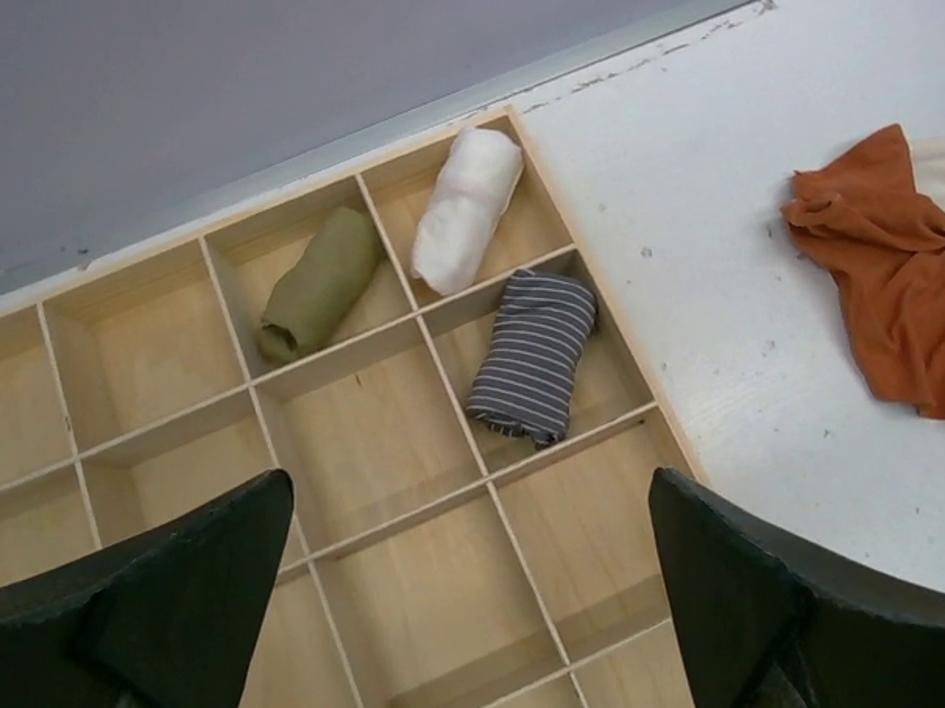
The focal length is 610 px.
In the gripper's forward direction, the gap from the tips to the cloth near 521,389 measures 150 mm.
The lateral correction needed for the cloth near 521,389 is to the right.
